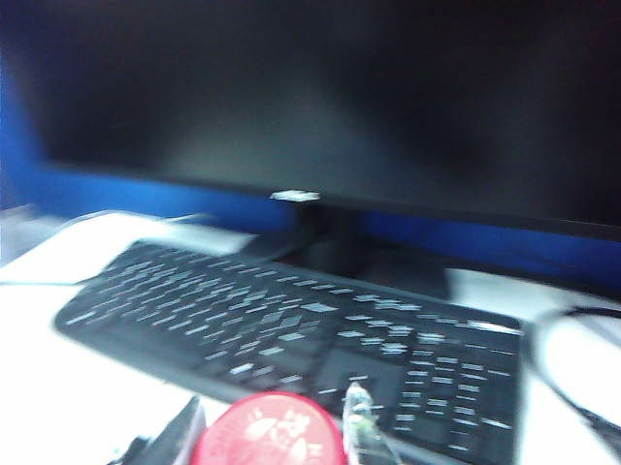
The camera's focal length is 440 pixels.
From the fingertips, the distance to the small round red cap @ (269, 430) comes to 9 millimeters.
